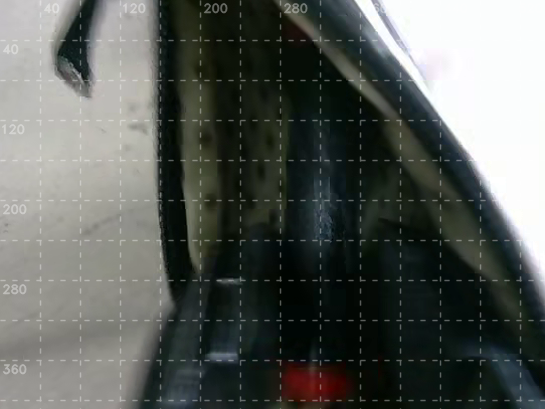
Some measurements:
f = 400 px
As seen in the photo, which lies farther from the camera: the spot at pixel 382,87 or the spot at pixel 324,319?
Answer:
spot at pixel 324,319
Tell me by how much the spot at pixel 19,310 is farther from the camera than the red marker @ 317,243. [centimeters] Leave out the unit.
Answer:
6.7
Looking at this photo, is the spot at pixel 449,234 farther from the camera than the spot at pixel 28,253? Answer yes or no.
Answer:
No.
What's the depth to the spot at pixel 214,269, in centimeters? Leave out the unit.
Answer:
7.2
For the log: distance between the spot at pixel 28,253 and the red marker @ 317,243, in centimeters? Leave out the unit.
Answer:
12.8
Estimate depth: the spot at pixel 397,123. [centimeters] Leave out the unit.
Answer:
6.7
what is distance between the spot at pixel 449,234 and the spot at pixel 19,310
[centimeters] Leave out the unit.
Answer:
15.9
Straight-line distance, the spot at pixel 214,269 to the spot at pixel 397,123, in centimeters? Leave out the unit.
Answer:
4.1
